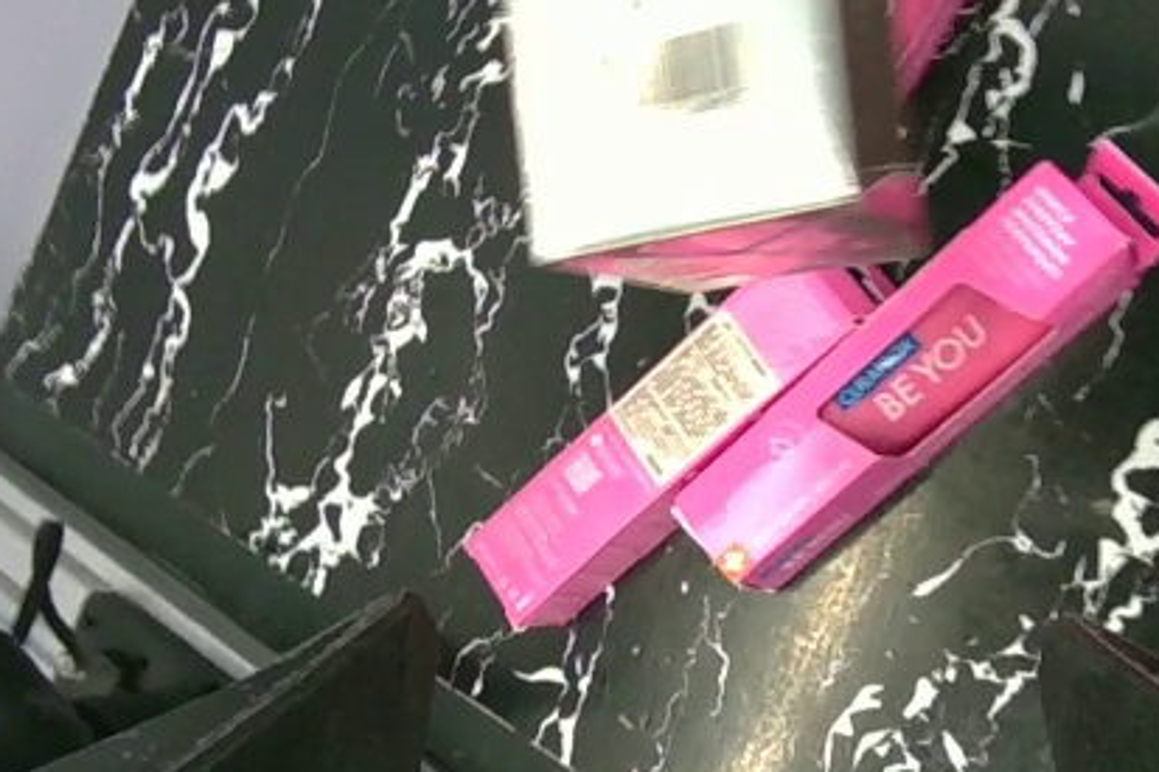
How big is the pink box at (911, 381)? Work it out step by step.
Actual size ≈ 17.7 cm
Edges: (715, 559), (1142, 174)
Size in pixels = sqrt((1142 - 715)^2 + (559 - 174)^2) = 575 px
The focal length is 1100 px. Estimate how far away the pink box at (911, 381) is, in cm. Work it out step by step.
Distance = focal length * actual size / size in pixels = 1100 * 17.7 / 575 = 33.9 cm
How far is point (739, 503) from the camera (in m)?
0.35
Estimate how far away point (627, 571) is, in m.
0.41
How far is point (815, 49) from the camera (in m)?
0.13
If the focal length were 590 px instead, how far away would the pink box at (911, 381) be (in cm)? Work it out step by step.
Distance = focal length * actual size / size in pixels = 590 * 17.7 / 575 = 18.2 cm
